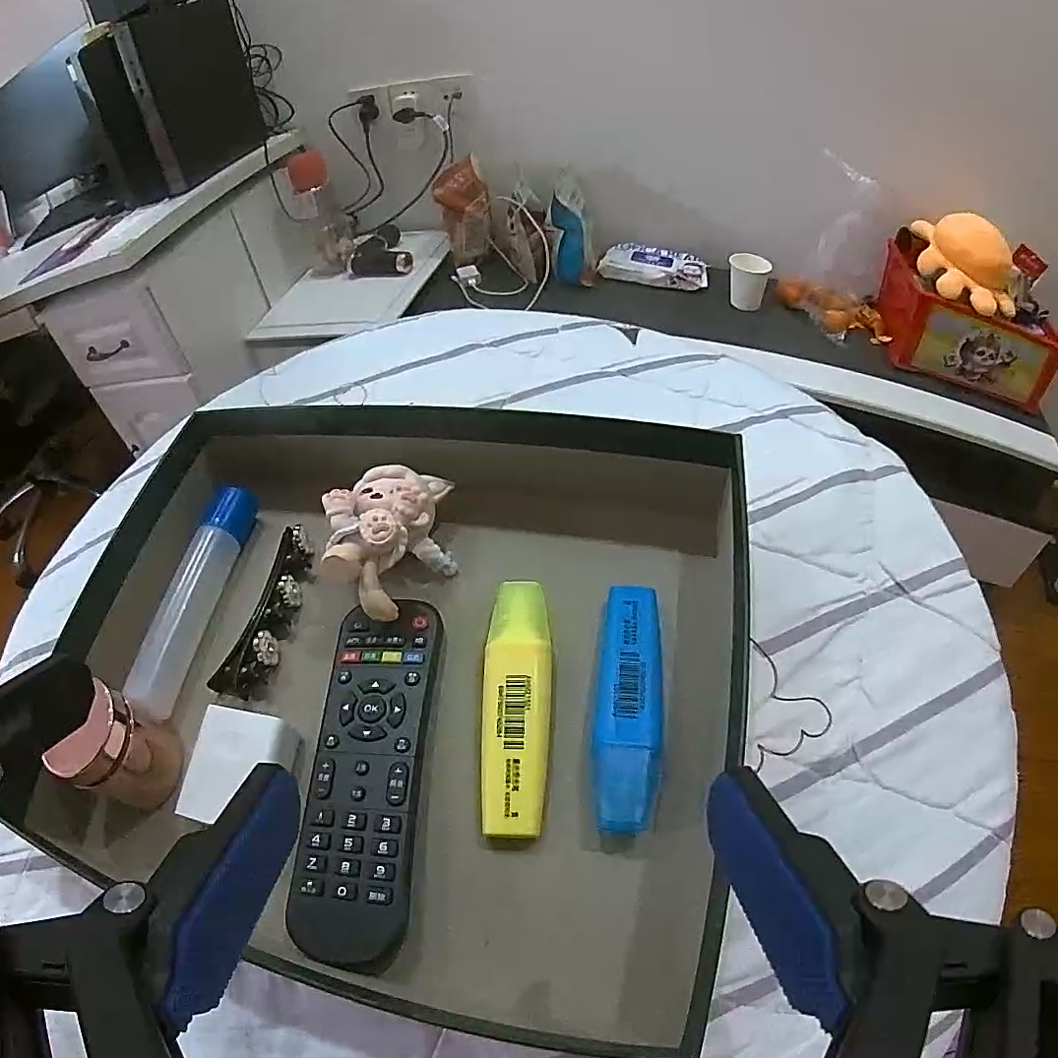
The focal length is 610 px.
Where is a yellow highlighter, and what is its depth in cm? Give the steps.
Position in the image: (519, 653)
Endpoints: (483, 708), (550, 710)
Size in the image = √((550 - 483)² + (710 - 708)²) = 67 px
Real size ≈ 2.5 cm
Depth = focal length × real size / size in the image = 610 × 2.5 / 67 = 22.8 cm
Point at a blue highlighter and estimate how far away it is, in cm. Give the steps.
Position in the image: (628, 680)
Endpoints: (591, 710), (662, 710)
Size in the image = 662 - 591 = 71 px
Real size ≈ 2.6 cm
Depth = focal length × real size / size in the image = 610 × 2.6 / 71 = 22.3 cm
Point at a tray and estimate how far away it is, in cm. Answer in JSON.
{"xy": [568, 942], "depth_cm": 19.2}
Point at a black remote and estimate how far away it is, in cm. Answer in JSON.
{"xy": [349, 894], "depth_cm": 19.1}
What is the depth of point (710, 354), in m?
0.351
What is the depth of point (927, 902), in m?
0.175
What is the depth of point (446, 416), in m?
0.263
